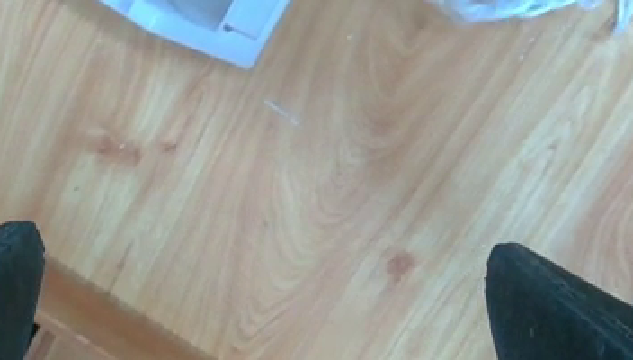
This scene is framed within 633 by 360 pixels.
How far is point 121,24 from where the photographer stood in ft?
1.36

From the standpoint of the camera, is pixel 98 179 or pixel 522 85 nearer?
pixel 522 85

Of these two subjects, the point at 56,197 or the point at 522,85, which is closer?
the point at 522,85

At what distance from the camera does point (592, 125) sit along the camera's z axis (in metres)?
0.41

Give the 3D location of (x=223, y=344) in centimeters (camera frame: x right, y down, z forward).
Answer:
(-5.4, 9.5, 44.9)

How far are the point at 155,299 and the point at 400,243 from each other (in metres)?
0.14

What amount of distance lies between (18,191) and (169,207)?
0.298ft

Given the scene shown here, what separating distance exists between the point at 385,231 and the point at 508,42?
4.63 inches

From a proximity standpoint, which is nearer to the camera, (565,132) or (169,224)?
(565,132)

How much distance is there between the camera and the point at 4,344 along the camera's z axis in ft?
0.42

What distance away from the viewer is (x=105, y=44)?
0.42 metres

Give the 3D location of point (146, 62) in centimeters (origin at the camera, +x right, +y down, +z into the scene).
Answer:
(-9.3, -6.4, 41.7)

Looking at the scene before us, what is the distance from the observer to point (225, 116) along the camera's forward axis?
42.0 cm

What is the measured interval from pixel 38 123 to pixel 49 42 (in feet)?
0.15

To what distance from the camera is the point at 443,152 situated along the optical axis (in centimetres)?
41.4

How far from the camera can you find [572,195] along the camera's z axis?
0.41m

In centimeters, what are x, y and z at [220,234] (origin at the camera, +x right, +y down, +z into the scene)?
(-5.5, 3.1, 43.5)

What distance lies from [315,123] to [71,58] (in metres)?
0.14

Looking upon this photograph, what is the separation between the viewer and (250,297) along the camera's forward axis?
0.44 m

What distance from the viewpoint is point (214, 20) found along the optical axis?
0.38m

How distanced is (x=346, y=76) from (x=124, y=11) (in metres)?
0.13
